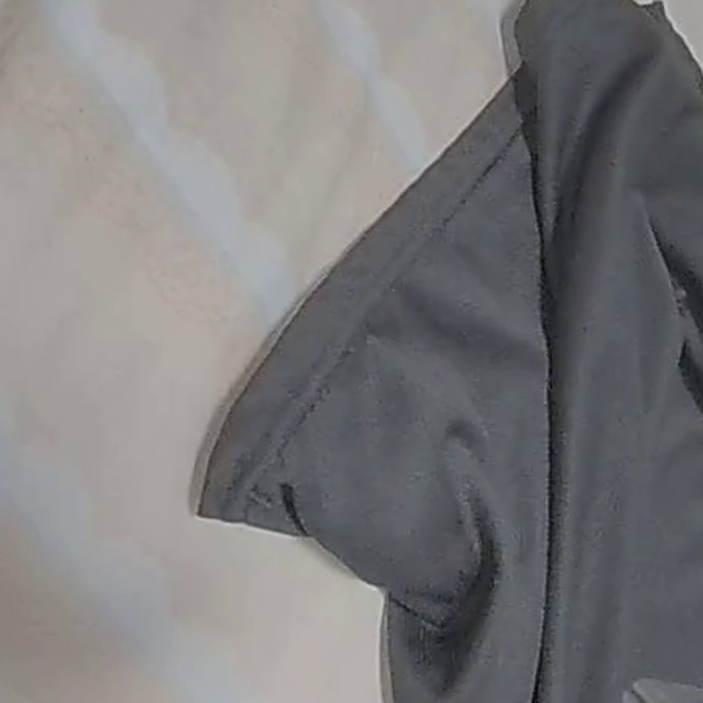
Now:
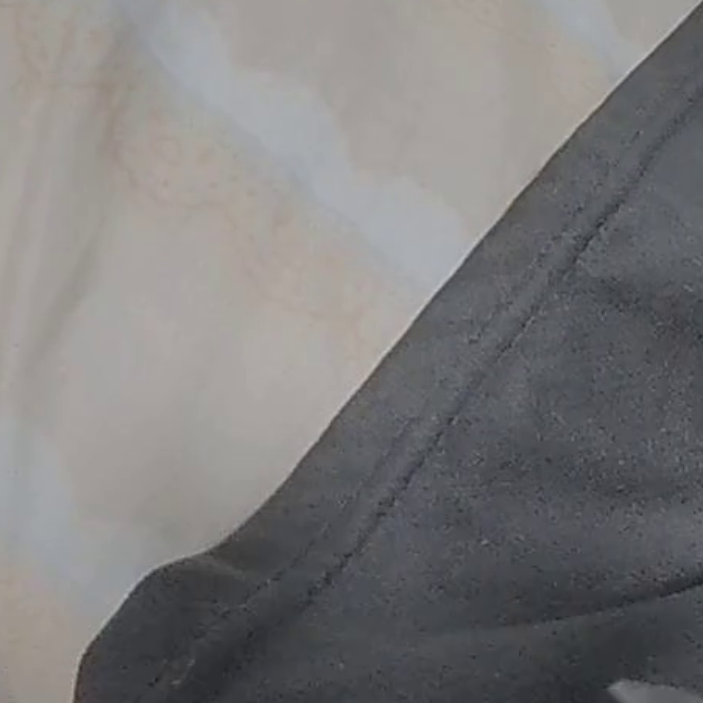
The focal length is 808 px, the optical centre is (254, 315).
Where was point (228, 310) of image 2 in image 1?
[60, 206]
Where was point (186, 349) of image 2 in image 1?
[26, 228]
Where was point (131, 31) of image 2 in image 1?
out of view
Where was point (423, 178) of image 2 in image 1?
[213, 143]
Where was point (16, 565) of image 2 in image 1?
out of view
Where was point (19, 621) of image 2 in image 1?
out of view
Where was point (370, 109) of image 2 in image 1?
[187, 83]
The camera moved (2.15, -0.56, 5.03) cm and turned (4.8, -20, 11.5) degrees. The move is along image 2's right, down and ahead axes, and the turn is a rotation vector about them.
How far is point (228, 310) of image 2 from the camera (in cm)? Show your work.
In image 1: (60, 206)
Lens distortion: small
Without the rotation = (60, 206) rotated by (-4.8, 20, -11.5) degrees = (334, 288)
Disparity in x = 334 - 228 = 106 px
Pixels from centre = 334 - 254 = 80 px
Depth = (focal length · move right - pixels from centre · move ahead) / disparity = (808 · 2.15 - 80 · 5.03) / 106 = (1737.2 - 402.4) / 106 = 1334.8 / 106 = 12.6 cm
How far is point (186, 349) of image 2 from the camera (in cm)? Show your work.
In image 1: (26, 228)
Lens distortion: small
Without the rotation = (26, 228) rotated by (-4.8, 20, -11.5) degrees = (307, 316)
Disparity in x = 307 - 186 = 121 px
Pixels from centre = 307 - 254 = 53 px
Depth = (focal length · move right - pixels from centre · move ahead) / disparity = (808 · 2.15 - 53 · 5.03) / 121 = (1737.2 - 266.59) / 121 = 1470.61 / 121 = 12.2 cm
